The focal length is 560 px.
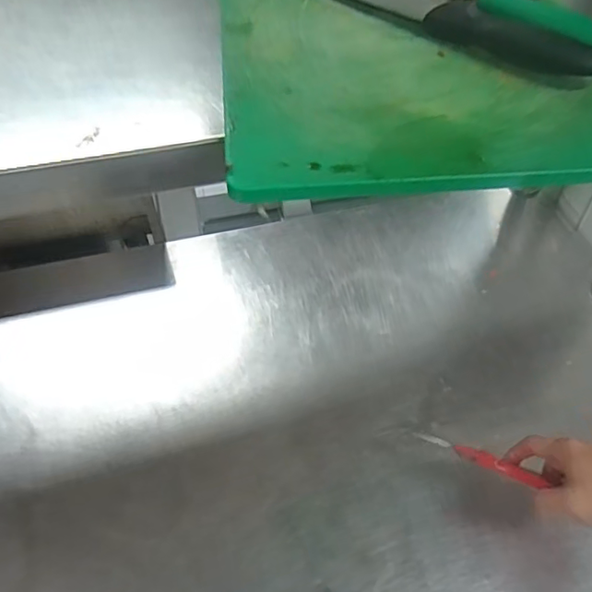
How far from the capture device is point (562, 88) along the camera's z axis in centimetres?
39.7

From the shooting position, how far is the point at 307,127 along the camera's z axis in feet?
1.186

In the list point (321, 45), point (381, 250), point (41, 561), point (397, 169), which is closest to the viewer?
point (397, 169)

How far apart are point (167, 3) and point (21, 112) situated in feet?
0.592

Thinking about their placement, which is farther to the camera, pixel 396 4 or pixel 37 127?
pixel 396 4

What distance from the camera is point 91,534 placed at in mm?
582

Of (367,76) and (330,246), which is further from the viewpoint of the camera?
(330,246)

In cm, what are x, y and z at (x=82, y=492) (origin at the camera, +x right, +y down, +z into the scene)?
(-22.1, 20.5, 61.2)

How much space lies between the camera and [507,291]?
0.782 metres

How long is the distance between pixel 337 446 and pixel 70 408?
0.314 metres

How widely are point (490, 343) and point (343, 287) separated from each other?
0.700 ft

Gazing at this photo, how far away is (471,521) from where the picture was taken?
22.63 inches

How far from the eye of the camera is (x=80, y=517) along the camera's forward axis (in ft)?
1.948

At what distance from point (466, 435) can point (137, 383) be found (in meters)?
0.398

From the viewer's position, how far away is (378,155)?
345mm

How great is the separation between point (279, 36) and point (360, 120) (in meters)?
0.119

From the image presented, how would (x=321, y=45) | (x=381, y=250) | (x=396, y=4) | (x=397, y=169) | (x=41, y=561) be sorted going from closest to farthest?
(x=397, y=169)
(x=321, y=45)
(x=396, y=4)
(x=41, y=561)
(x=381, y=250)

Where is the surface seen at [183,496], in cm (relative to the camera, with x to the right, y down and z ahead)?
(-11.7, 20.9, 60.4)

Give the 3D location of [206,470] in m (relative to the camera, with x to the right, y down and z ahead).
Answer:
(-0.096, 0.189, 0.623)

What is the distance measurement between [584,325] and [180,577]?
58.9 centimetres

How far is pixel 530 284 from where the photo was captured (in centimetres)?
79.3

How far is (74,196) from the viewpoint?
32.12 inches
